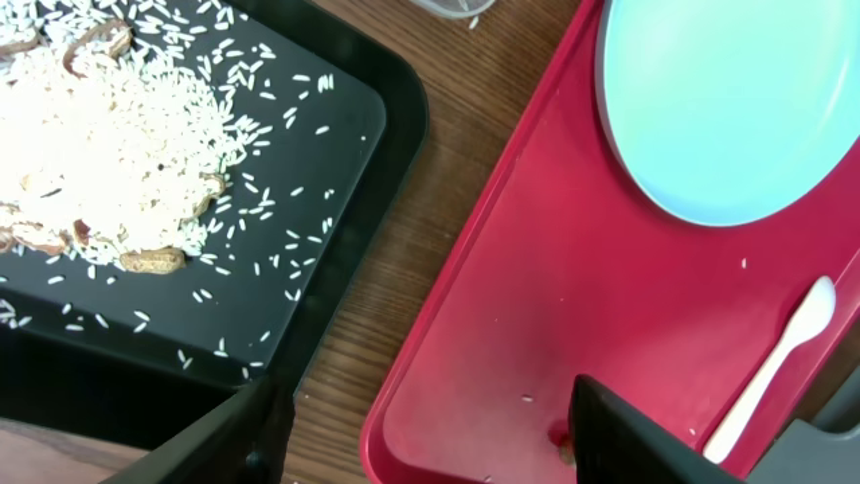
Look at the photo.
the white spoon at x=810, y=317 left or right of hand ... Right.
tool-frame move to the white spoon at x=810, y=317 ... Right by 27.0 cm, down by 11.0 cm, forward by 18.2 cm.
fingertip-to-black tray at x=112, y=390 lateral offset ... Left by 14.0 cm.
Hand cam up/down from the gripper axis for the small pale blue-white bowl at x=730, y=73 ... Up.
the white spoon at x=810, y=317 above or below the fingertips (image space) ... Above.
